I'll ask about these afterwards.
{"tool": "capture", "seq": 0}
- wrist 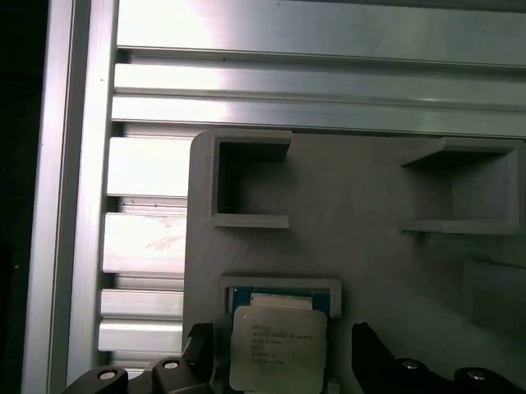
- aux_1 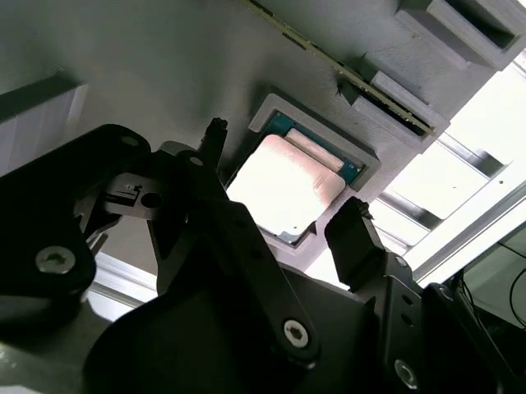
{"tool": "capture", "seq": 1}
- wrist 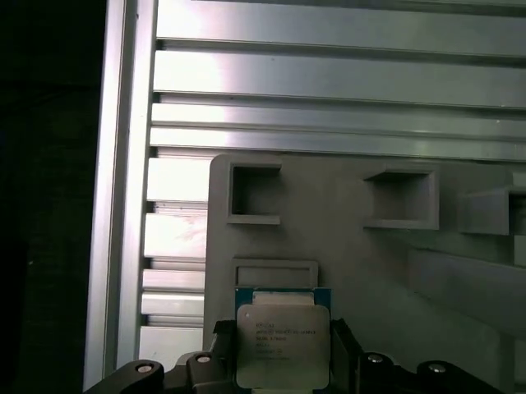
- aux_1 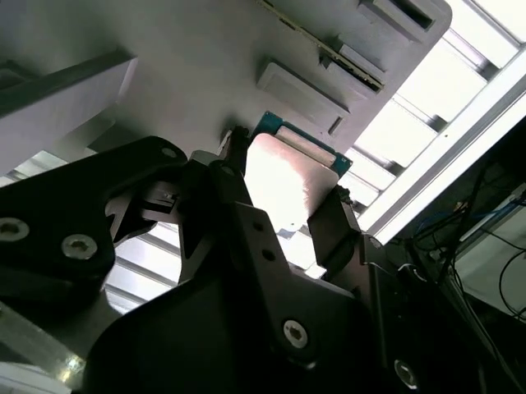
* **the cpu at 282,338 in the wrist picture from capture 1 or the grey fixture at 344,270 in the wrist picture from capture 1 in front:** cpu
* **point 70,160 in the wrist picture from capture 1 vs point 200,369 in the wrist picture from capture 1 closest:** point 200,369 in the wrist picture from capture 1
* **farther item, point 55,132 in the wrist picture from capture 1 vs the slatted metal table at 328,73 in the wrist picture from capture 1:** point 55,132 in the wrist picture from capture 1
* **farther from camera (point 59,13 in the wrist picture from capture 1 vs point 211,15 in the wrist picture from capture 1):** point 59,13 in the wrist picture from capture 1
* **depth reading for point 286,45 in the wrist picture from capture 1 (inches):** 9
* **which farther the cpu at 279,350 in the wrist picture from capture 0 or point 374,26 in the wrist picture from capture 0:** point 374,26 in the wrist picture from capture 0
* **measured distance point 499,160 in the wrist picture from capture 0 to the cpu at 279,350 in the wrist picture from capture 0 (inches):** 5
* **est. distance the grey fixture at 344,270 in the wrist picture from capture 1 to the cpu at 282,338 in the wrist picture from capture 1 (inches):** 4
